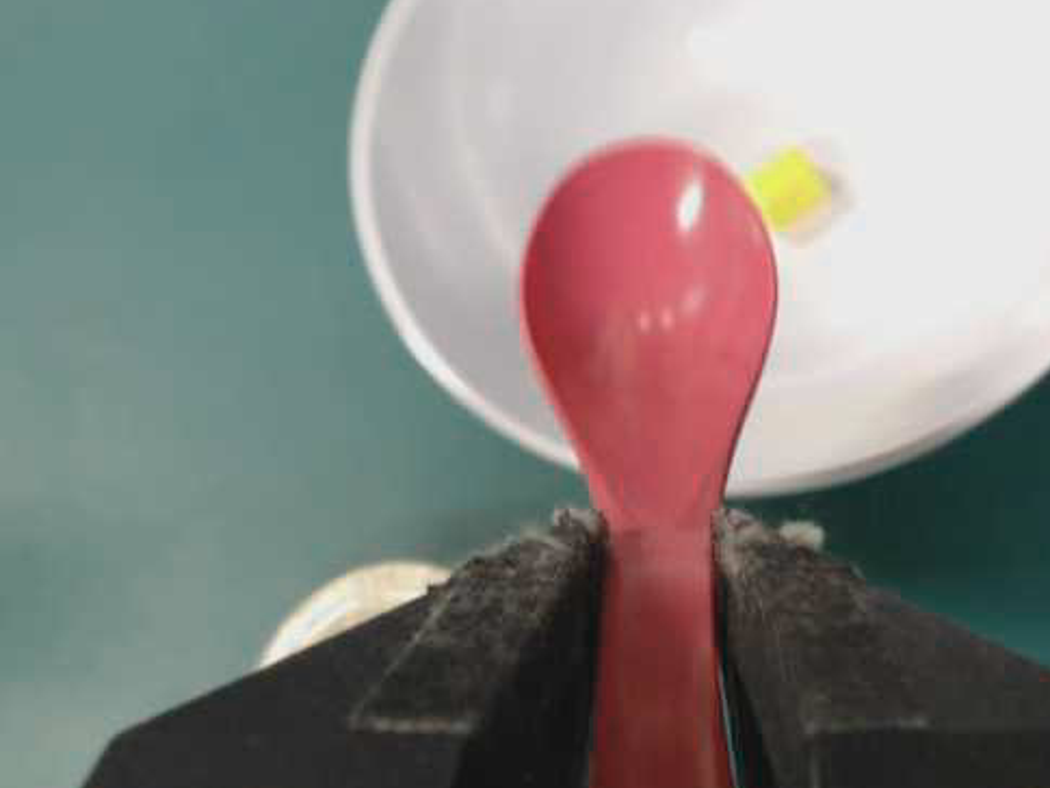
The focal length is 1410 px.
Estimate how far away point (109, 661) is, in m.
0.326
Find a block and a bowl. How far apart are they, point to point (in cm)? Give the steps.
Block: at (793, 187), depth: about 30.8 cm
Bowl: at (977, 215), depth: about 29.8 cm
Gap across the image: about 3.9 cm
Depth gap = 30.8 - 29.8 = 1.0 cm
Total distance = sqrt(gap across the image^2 + depth gap^2) = sqrt(3.9^2 + 1.0^2) = 4.0 cm
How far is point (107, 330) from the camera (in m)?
0.352
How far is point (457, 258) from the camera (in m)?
0.286
